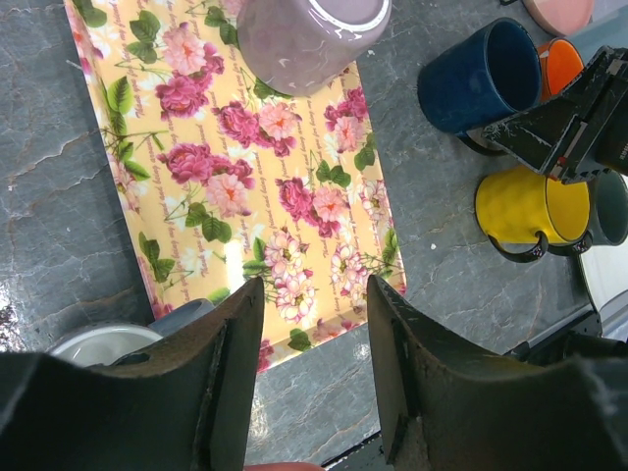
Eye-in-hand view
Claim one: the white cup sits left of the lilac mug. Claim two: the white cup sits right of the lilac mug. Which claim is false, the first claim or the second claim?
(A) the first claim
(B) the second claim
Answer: (B)
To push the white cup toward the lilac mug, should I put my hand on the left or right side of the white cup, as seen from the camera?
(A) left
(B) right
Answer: (A)
